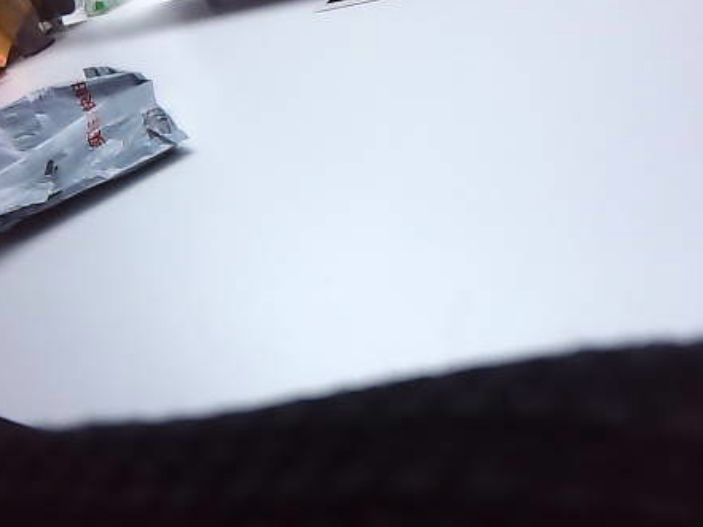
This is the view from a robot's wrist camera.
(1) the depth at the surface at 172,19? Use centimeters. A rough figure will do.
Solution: ~115 centimeters
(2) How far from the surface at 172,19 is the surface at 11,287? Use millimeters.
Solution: ~667 millimeters
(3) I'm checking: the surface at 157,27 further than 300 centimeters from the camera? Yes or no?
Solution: no
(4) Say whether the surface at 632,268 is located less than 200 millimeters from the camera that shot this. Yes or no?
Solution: no
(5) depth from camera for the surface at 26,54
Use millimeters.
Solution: ~1370 millimeters
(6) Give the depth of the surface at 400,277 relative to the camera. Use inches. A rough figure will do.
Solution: ~17 inches
